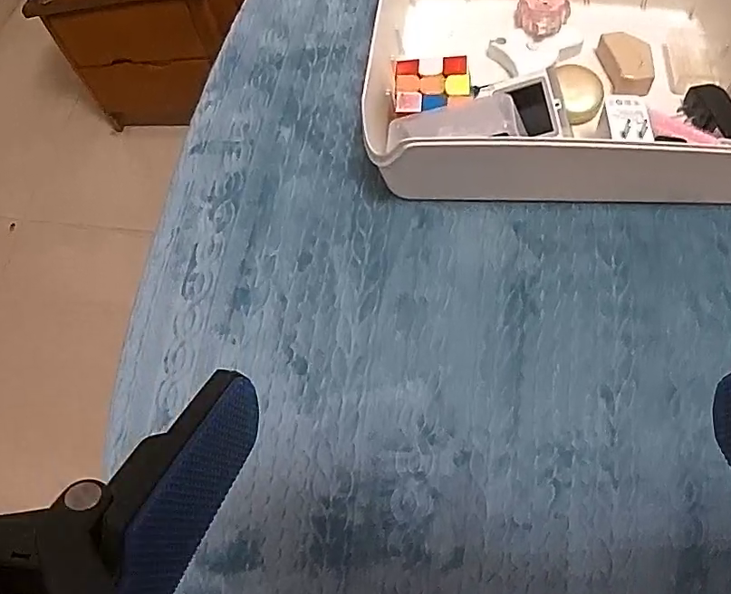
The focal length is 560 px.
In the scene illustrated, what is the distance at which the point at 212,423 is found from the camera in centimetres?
10.0

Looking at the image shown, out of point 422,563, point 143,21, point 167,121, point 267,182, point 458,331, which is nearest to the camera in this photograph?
point 422,563

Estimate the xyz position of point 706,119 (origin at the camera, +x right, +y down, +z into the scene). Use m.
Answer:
(0.267, -0.136, 0.364)

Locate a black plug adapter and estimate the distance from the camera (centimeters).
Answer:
(714, 110), 35.8 centimeters

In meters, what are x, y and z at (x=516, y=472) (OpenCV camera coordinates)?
(0.087, 0.109, 0.320)

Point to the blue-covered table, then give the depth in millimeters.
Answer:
[524, 337], 348 millimeters

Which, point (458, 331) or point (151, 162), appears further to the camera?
point (151, 162)

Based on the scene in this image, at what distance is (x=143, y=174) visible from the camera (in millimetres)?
1276

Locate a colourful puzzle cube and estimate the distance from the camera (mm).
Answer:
[428, 81], 365 mm

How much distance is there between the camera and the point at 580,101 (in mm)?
388

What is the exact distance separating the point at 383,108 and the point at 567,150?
0.13 m

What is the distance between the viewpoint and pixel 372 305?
0.37 m

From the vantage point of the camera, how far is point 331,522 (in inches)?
12.82

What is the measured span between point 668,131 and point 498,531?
31.1 cm

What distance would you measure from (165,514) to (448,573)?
0.27 metres

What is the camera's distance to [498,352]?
1.142 feet

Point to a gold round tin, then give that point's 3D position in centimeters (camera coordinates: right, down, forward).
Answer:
(581, 90), at (16.6, -16.1, 39.0)

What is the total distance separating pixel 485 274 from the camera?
36.8 centimetres

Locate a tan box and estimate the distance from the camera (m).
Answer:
(626, 62), 0.387 m

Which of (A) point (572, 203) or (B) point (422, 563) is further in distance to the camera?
(A) point (572, 203)

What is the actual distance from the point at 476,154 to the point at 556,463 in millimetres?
196

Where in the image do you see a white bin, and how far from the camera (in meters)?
(569, 178), 0.342 meters

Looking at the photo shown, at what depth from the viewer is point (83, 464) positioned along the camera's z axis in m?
1.05
